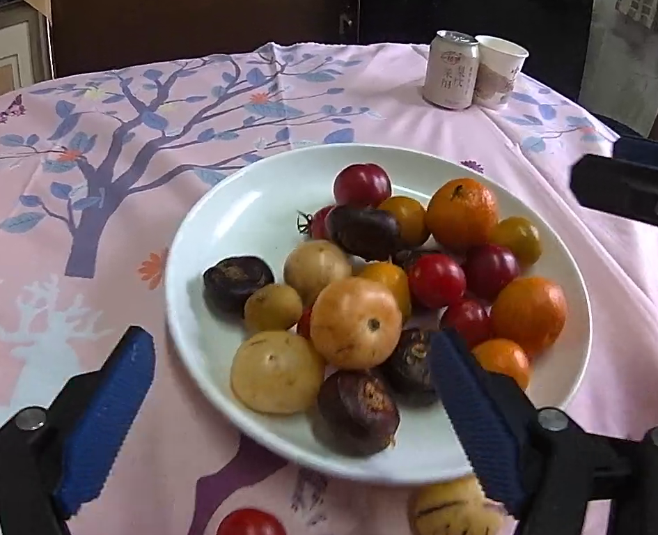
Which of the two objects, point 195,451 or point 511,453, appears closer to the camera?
point 511,453

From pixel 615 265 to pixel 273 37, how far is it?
3.543 ft

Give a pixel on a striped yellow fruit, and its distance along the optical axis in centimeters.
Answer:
(452, 517), 15.0 centimeters

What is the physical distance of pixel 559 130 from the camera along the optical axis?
0.470m

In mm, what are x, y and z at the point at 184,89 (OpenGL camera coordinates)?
(-178, 219, -477)

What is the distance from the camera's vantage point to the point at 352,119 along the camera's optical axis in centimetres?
44.7

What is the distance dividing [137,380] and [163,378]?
120mm

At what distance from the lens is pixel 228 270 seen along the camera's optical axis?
233mm

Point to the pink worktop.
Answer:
[34,267]

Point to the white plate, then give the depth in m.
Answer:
(228, 210), 0.275 m

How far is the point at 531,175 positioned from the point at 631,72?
1.389 meters

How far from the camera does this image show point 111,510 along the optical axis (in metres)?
0.156

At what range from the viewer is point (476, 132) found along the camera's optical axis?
45.2 centimetres

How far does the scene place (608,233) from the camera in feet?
1.076

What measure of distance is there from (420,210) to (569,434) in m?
0.207

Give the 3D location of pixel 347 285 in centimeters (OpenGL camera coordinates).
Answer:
(0.8, -0.8, -18.9)

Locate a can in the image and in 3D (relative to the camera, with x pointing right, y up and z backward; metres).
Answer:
[452,70], at (0.152, 0.231, -0.460)

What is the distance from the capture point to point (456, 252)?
261 mm

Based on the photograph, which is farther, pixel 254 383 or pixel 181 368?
pixel 181 368

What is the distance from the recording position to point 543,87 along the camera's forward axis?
574 mm

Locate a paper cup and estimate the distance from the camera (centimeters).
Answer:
(498,70), 46.6 centimeters

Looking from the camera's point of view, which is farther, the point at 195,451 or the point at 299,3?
the point at 299,3
